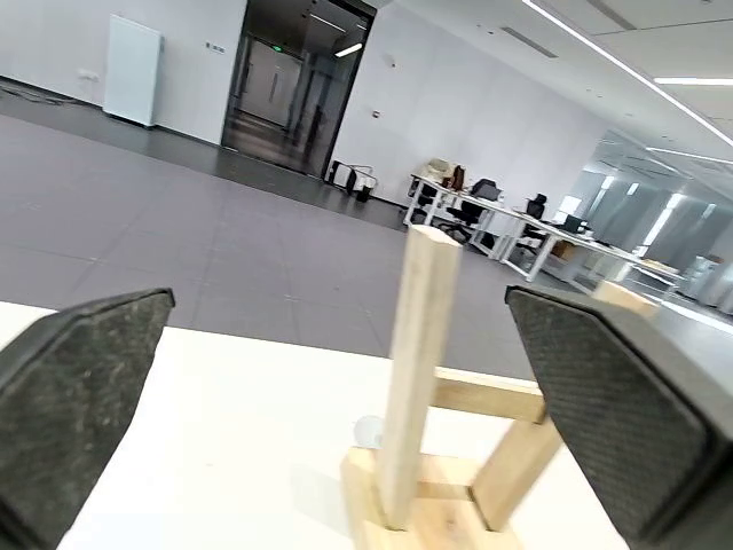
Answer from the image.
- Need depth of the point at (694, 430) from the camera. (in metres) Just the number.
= 0.054
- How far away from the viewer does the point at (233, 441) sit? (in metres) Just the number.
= 0.305
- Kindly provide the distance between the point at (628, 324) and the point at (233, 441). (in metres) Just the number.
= 0.316
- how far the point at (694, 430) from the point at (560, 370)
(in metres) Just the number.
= 0.027
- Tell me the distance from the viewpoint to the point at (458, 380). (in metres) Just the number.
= 0.253
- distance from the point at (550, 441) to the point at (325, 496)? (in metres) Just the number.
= 0.184
